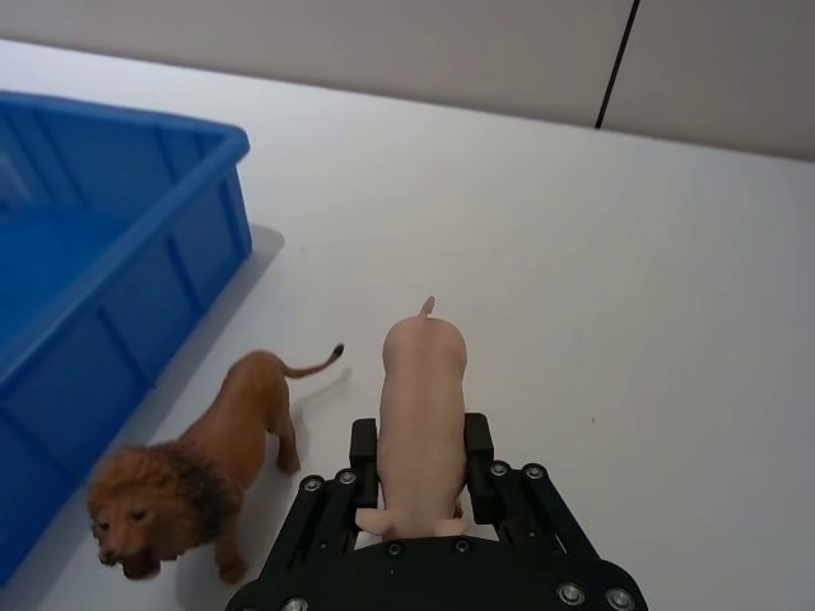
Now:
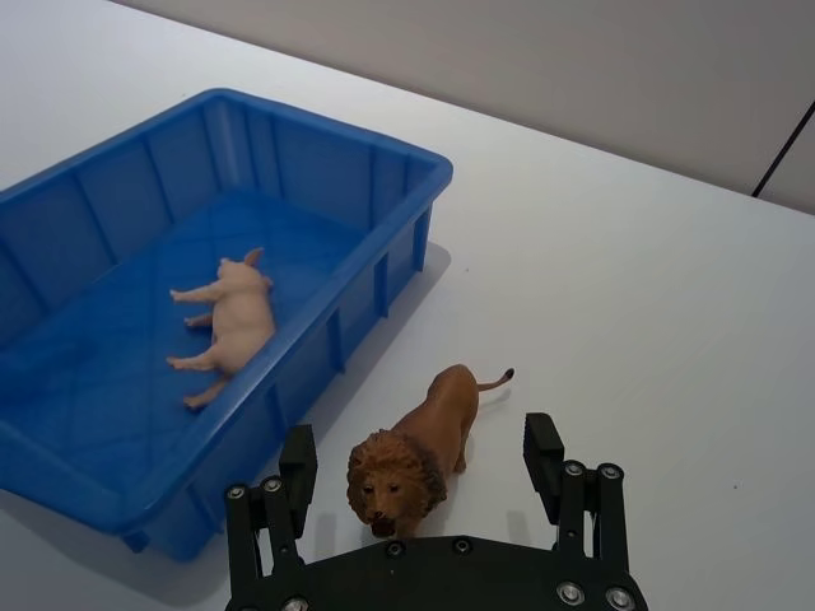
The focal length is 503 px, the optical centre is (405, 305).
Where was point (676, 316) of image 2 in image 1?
[526, 255]
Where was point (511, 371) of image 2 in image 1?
[340, 347]
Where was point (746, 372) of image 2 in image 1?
[598, 298]
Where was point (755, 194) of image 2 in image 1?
[598, 125]
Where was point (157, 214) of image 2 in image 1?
out of view
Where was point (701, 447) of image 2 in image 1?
[556, 385]
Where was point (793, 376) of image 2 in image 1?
[643, 293]
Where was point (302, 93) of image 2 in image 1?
[115, 92]
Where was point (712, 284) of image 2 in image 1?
[560, 217]
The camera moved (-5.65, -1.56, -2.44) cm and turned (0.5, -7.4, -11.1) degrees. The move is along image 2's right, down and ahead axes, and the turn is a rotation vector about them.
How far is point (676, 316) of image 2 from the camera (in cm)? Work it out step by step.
Match in image 1: (526, 255)
Lens distortion: small
Without the rotation = (526, 255) rotated by (-0.5, 7.4, 11.1) degrees = (604, 289)
Parallax in x = 604 - 676 = -72 px
Pixels from centre = 604 - 405 = 199 px
Depth = (focal length * move right - pixels from centre * move ahead) / parallax = (503 * (-5.65) - 199 * (-2.44)) / (-72) = (-2841.95 - (-485.56)) / (-72) = -2356.39 / (-72) = 32.7 cm
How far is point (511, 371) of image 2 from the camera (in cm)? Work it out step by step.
Match in image 1: (340, 347)
Lens distortion: small
Without the rotation = (340, 347) rotated by (-0.5, 7.4, 11.1) degrees = (398, 344)
Parallax in x = 398 - 511 = -113 px
Pixels from centre = 398 - 405 = -7 px
Depth = (focal length * move right - pixels from centre * move ahead) / parallax = (503 * (-5.65) - (-7) * (-2.44)) / (-113) = (-2841.95 - 17.08) / (-113) = -2859.03 / (-113) = 25.3 cm
